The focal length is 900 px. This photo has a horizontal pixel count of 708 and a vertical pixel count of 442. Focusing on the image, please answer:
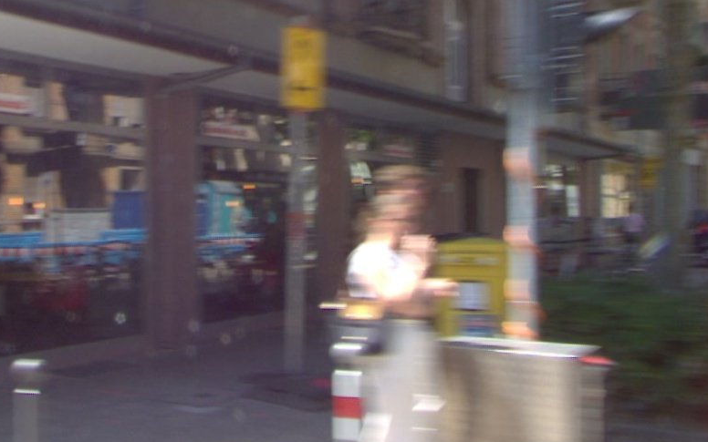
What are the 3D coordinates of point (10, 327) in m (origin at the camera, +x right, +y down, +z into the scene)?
(-4.74, 1.42, 11.79)

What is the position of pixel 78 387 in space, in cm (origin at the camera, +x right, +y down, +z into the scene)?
(-239, 140, 751)

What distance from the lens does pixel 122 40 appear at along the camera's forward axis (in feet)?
26.9

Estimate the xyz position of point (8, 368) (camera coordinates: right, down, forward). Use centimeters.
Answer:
(-332, 138, 819)

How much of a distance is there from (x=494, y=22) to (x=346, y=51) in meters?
9.93

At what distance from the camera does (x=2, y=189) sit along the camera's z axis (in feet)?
47.2

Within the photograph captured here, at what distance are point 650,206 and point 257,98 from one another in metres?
38.6

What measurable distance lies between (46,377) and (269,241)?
18.5ft

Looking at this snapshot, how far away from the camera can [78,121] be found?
9791 millimetres

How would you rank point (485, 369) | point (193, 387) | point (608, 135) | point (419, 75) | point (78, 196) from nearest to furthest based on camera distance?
point (485, 369)
point (193, 387)
point (608, 135)
point (78, 196)
point (419, 75)

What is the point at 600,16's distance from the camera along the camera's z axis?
28.2 feet

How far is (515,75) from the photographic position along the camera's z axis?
575cm

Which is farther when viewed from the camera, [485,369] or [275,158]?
[275,158]

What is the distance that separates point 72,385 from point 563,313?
161 inches

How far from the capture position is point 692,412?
7661 millimetres

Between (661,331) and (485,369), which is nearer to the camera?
(485,369)

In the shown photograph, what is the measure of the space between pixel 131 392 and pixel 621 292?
4.22 metres

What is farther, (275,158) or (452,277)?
(275,158)

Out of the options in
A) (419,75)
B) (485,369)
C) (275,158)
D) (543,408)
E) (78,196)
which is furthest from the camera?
(419,75)

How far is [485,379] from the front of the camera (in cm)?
529

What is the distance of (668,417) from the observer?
24.5ft

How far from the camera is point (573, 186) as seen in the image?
29003 mm

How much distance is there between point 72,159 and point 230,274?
10.9 ft
